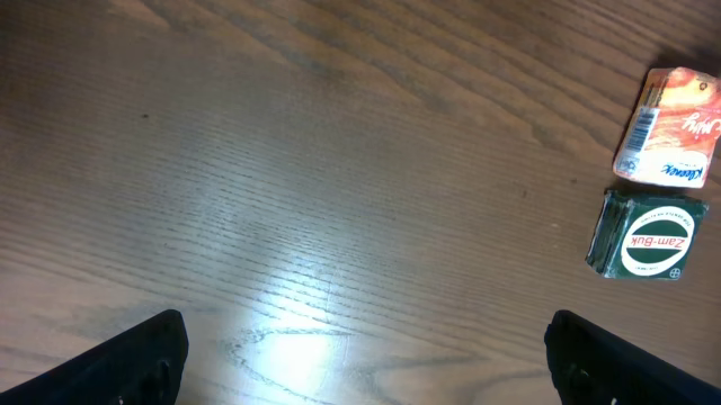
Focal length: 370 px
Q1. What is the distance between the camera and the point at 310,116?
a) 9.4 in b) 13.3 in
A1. a

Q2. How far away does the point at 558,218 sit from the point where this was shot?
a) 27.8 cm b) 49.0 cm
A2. a

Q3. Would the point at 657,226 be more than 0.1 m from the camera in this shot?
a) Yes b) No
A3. a

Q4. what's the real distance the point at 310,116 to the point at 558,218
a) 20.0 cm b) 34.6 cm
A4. a

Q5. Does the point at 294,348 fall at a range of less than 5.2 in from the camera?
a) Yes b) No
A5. b

